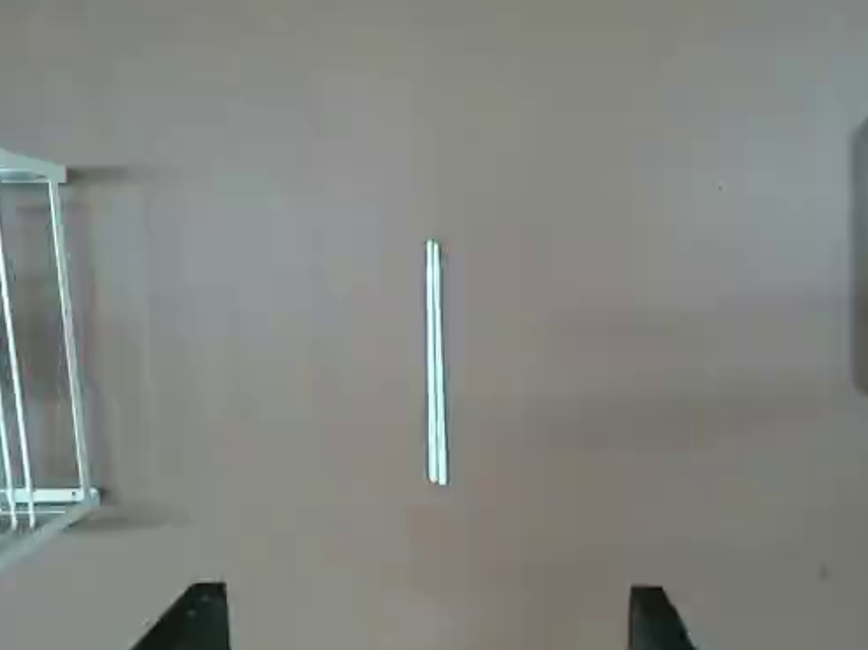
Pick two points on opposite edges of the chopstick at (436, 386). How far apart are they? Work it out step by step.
True size ≈ 23.1 cm
Edges: (435, 239), (438, 483)
Size in the image = √((438 - 435)² + (483 - 239)²) = 244 px
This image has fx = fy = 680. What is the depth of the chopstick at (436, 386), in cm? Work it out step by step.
Distance from the camera = focal length · true size / size in the image = 680 · 23.1 / 244 = 64.4 cm
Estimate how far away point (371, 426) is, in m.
0.649
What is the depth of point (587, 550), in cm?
67.2
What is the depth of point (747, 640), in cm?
68.9
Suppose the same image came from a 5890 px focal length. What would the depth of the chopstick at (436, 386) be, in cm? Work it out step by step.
Distance from the camera = focal length · true size / size in the image = 5890 · 23.1 / 244 = 557.6 cm
